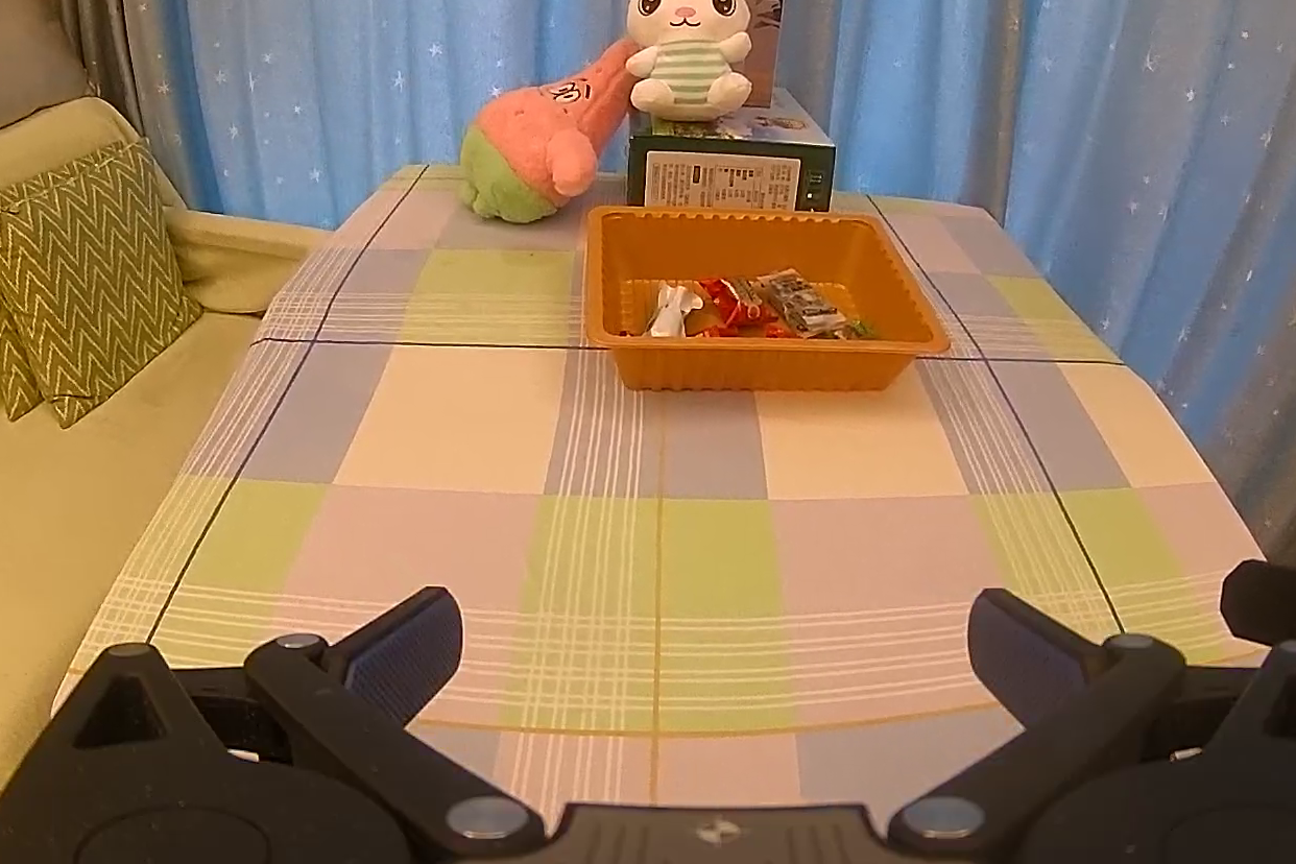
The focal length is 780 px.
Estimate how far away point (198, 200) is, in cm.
130.0
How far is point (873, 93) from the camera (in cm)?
103.2
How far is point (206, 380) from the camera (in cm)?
106.4
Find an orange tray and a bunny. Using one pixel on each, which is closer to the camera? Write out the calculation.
Orange tray: at (765, 362), depth ≈ 57.7 cm
Bunny: at (691, 41), depth ≈ 70.2 cm
Compare the depths: 57.7 < 70.2
Closer: orange tray
